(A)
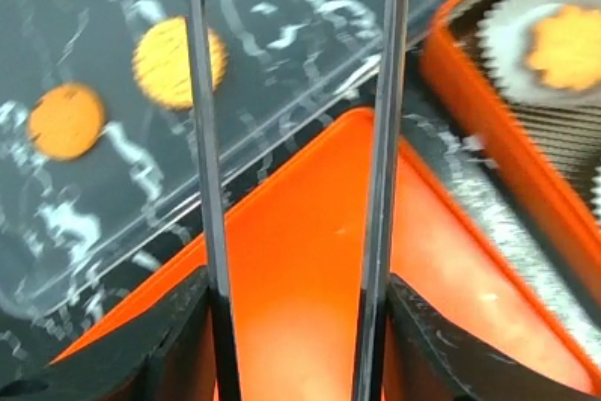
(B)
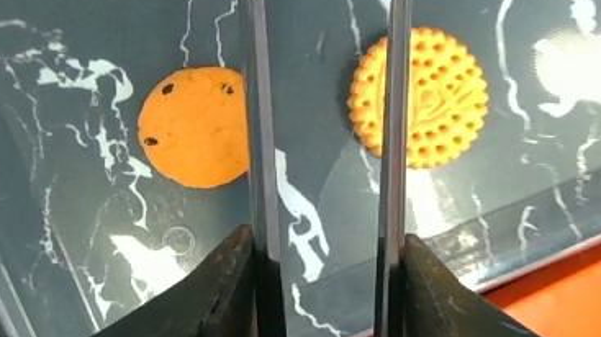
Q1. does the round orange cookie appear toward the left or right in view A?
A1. Left.

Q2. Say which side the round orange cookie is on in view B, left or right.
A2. Left.

